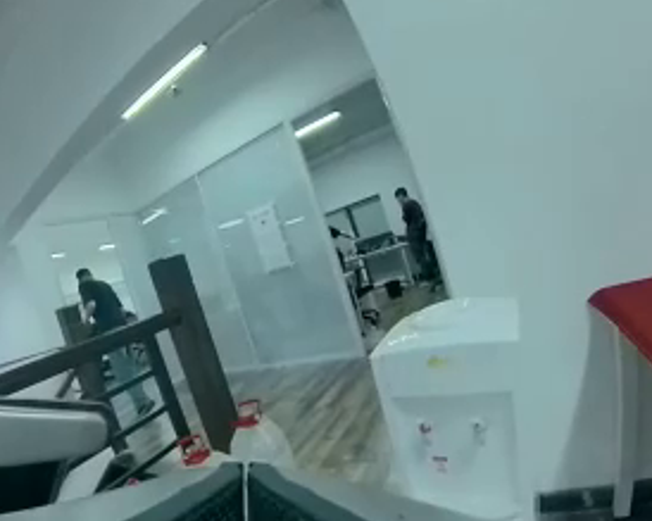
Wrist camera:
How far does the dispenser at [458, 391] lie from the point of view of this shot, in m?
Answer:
0.67 m
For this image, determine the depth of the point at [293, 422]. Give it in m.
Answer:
2.35 m
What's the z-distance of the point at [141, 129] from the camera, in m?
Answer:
3.79 m
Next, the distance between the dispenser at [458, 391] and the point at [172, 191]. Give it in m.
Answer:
3.93 m
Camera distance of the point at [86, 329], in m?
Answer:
2.29 m
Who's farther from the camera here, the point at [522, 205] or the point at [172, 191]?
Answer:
The point at [172, 191]
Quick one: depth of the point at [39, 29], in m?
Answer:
1.62 m
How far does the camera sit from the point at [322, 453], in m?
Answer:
1.86 m
